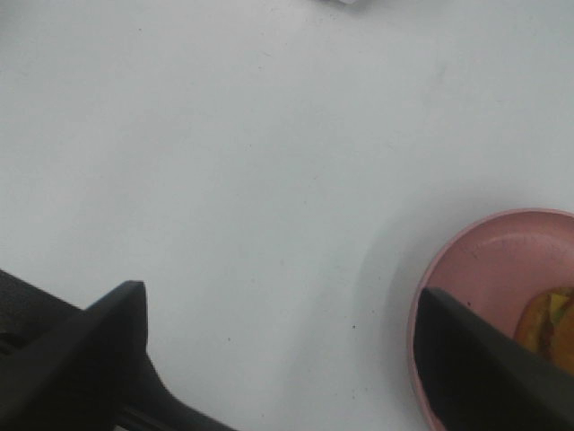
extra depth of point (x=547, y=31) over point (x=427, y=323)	29 centimeters
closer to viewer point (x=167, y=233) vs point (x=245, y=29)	point (x=167, y=233)
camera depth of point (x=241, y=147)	35 centimeters
